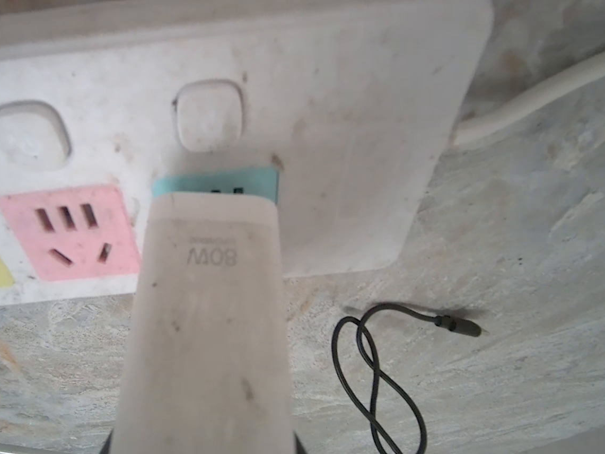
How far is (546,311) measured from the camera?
25.3cm

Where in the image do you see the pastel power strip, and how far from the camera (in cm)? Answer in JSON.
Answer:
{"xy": [97, 106], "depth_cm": 7.6}

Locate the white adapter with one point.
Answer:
(205, 354)

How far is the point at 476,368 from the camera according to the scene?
0.294 m

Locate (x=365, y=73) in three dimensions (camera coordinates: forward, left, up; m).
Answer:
(0.094, -0.014, 0.035)

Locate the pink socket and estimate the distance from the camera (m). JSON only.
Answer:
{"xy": [70, 233], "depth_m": 0.098}

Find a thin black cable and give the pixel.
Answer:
(378, 381)

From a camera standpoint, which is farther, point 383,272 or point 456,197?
point 383,272

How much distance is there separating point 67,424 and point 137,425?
245 mm

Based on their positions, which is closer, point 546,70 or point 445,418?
point 546,70

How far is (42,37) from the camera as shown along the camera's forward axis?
6.6 centimetres

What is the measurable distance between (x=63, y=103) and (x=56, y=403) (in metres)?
0.227

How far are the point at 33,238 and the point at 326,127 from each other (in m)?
0.094

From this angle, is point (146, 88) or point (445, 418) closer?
point (146, 88)

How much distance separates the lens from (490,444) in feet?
1.420

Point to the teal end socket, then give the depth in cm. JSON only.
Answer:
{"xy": [216, 180], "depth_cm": 9.8}

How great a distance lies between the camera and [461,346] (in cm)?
26.4

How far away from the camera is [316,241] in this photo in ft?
0.422

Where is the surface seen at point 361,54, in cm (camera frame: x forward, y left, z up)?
(9.0, -1.2, 3.8)

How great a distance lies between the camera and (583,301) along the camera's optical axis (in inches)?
9.95

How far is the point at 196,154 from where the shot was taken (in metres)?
0.092

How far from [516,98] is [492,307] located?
5.10 inches
